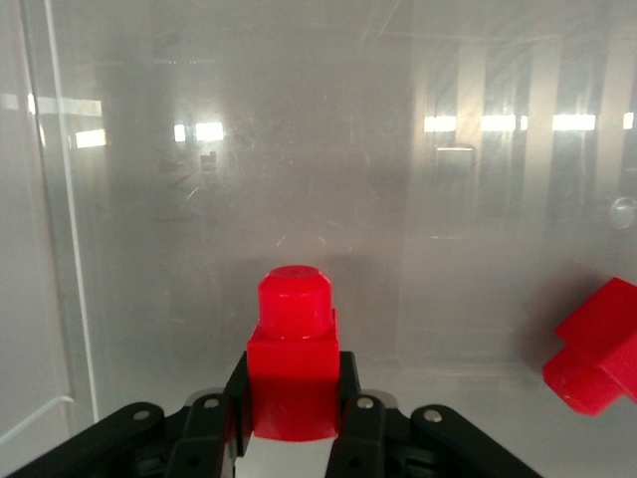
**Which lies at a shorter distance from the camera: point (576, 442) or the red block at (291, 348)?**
red block at (291, 348)

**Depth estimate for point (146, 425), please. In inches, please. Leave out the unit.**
4.1

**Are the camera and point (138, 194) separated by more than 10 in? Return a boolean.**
false

